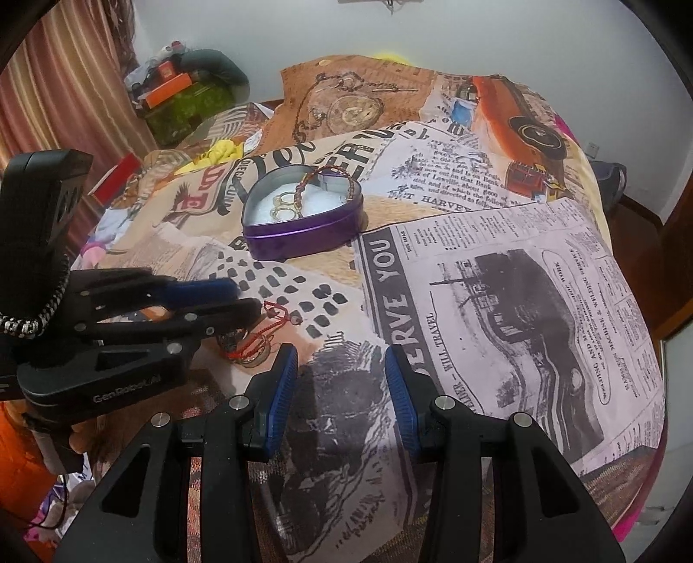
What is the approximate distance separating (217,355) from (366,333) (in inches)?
3.58

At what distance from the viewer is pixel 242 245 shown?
230 millimetres

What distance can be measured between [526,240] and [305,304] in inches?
7.52

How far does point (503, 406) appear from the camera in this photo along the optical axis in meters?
0.10

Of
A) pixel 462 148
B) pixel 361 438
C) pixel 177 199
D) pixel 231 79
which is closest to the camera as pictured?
pixel 361 438

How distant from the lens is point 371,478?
8.8 centimetres

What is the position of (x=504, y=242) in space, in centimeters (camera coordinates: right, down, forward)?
(13.9, -3.6, 18.9)

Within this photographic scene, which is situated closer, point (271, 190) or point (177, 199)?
point (271, 190)

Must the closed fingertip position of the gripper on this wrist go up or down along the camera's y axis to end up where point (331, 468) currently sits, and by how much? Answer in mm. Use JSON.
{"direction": "down", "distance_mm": 41}

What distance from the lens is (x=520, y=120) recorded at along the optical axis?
1.396 ft

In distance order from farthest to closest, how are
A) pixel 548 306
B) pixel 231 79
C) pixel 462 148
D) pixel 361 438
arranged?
pixel 231 79, pixel 462 148, pixel 548 306, pixel 361 438

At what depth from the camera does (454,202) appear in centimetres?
22.6

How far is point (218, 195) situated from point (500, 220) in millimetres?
322

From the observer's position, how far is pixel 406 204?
0.23 m

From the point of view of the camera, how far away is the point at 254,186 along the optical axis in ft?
0.73

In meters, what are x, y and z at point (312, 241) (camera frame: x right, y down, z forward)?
(-0.019, -0.033, 0.198)

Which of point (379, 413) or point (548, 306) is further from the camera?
point (548, 306)

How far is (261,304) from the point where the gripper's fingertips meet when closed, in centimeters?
6.7

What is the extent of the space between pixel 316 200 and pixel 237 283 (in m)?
0.09

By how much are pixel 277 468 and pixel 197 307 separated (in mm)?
94

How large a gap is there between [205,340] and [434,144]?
31.8cm

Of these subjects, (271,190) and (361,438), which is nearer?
(361,438)

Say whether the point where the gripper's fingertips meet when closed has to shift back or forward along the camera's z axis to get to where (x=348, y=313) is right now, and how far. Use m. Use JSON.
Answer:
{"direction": "forward", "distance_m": 0.035}

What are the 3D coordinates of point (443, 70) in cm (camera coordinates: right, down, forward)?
(52.8, -107.3, 92.9)

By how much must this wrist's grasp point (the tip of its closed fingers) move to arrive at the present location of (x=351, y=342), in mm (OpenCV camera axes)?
(7, -5, 19)

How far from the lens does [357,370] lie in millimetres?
136

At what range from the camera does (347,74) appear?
0.49 m
